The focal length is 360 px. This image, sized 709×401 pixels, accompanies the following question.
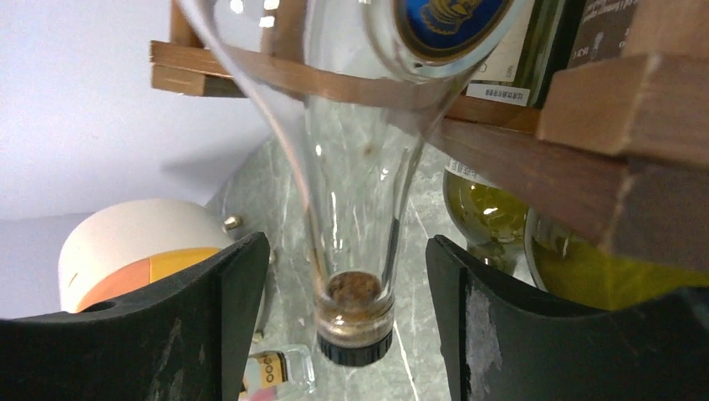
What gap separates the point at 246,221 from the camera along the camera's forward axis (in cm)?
61.7

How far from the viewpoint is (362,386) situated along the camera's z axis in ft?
1.365

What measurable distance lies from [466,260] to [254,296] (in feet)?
0.241

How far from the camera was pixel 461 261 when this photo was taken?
107 mm

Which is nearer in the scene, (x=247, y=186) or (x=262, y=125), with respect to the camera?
(x=262, y=125)

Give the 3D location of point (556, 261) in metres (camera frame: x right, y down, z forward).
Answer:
(0.053, 0.017, 0.097)

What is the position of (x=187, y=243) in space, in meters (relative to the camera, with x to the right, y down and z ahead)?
(-0.215, 0.055, 0.448)

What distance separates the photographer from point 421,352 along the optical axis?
0.351m

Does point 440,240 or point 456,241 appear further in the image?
point 456,241

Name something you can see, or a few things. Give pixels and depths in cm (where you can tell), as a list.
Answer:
- wine rack [534,159]: 4.9 cm
- clear wine bottle [354,209]

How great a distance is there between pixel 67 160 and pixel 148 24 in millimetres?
303

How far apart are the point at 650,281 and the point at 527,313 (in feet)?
0.143

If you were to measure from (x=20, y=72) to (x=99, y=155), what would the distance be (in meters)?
0.188

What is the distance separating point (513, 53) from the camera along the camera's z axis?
6.15 inches

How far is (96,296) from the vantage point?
39.2 centimetres

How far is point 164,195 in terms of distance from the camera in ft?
2.216

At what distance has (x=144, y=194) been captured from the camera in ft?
2.146
